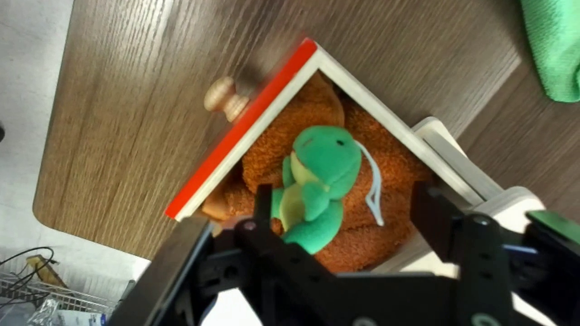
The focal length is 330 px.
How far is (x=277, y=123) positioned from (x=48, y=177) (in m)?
0.213

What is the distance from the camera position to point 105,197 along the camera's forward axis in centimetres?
27.9

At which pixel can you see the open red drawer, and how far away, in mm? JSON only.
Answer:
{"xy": [247, 125], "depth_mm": 151}

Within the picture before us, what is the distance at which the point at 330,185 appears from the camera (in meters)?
0.145

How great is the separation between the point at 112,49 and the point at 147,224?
0.149 meters

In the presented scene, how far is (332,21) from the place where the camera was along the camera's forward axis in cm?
21.5

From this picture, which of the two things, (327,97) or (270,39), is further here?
(270,39)

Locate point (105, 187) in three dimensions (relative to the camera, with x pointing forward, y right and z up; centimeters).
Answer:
(27.4, -15.3, -1.9)

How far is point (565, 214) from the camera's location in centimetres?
28.3

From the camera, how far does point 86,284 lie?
4.052 ft

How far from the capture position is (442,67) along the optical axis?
0.744 feet

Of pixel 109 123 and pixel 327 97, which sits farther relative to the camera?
pixel 109 123

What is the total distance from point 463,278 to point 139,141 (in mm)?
238

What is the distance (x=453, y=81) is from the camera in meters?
0.231

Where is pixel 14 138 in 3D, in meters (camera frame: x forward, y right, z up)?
(0.969, -0.806, 0.075)

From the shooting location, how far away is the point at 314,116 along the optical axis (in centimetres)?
17.0

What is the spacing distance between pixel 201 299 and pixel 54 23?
1012 mm

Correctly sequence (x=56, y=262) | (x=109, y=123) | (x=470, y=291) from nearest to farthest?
(x=470, y=291)
(x=109, y=123)
(x=56, y=262)
